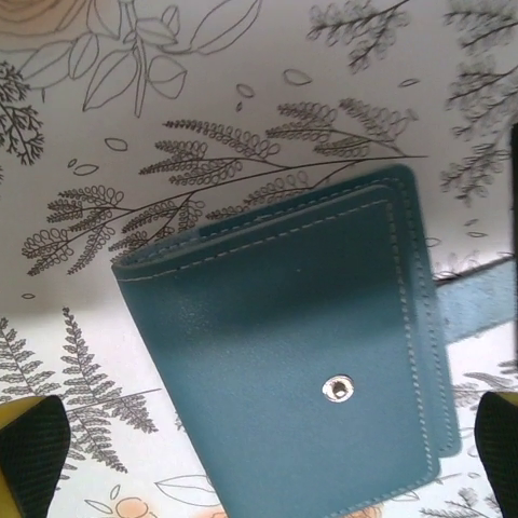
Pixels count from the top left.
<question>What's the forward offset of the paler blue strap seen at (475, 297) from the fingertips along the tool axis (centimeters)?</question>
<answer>4.4 cm.</answer>
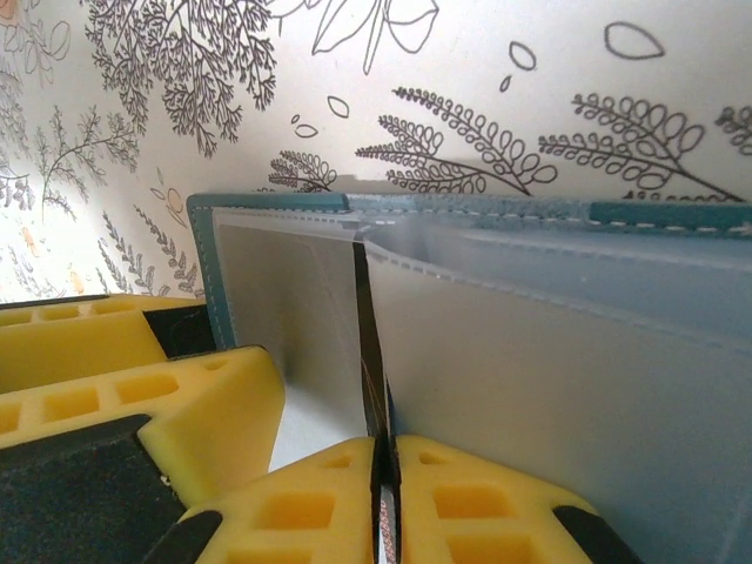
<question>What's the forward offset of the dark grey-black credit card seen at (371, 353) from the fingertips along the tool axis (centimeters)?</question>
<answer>1.0 cm.</answer>
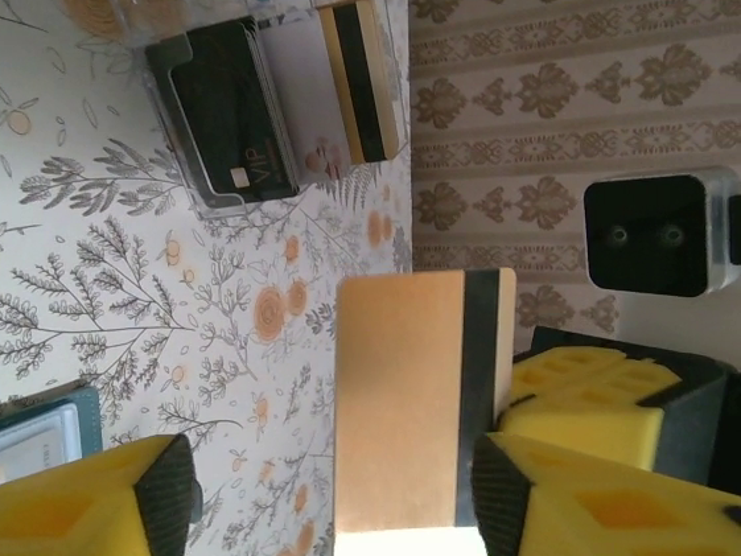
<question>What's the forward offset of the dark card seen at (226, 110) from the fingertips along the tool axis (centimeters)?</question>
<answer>20.4 cm.</answer>
